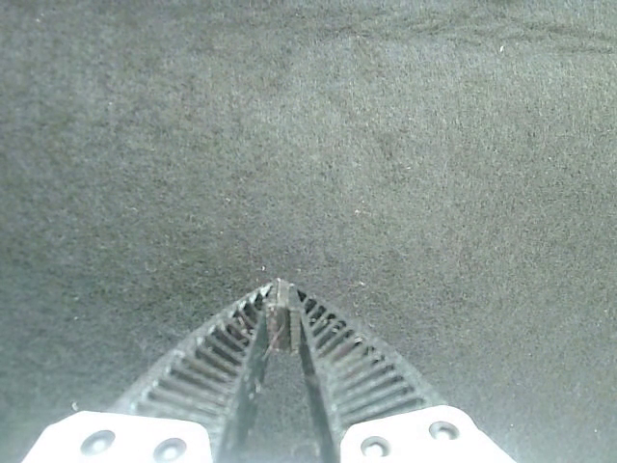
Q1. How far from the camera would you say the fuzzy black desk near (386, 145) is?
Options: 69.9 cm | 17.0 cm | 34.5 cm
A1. 17.0 cm

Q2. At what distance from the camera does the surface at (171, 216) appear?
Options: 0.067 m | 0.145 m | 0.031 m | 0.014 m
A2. 0.145 m

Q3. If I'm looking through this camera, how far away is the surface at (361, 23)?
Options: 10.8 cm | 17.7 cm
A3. 17.7 cm

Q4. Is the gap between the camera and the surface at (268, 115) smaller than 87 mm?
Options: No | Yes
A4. No

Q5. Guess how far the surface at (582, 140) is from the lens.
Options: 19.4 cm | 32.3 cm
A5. 19.4 cm

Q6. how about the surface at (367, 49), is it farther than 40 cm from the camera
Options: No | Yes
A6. No

